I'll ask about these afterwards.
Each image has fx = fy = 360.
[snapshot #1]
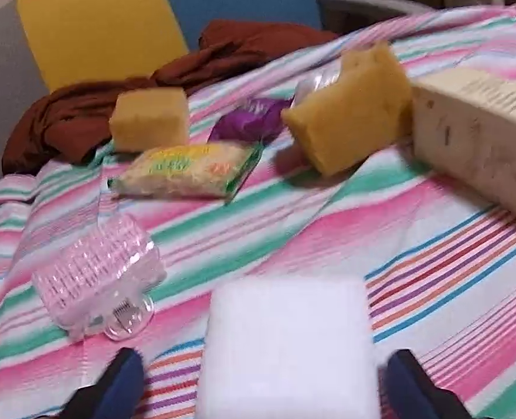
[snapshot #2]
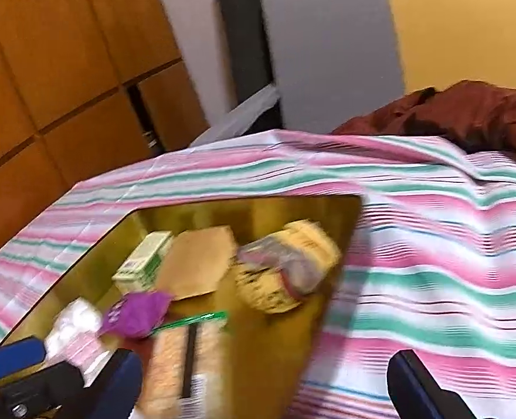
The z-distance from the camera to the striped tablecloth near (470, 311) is 194 mm.
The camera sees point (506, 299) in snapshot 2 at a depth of 198 mm.
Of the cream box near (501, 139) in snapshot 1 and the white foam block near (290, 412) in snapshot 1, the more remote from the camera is the cream box.
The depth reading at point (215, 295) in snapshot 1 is 130 mm.
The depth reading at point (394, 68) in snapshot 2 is 847 mm.
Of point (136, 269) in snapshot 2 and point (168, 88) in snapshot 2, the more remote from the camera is point (168, 88) in snapshot 2.
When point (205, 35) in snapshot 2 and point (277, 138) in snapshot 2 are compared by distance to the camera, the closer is point (277, 138) in snapshot 2.
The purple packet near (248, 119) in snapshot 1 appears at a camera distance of 241 mm.
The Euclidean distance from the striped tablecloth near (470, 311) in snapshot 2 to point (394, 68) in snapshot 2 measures 816 mm.
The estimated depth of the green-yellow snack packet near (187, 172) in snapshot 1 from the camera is 226 mm.
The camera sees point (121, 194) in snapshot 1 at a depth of 264 mm.
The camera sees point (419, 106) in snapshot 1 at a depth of 182 mm.
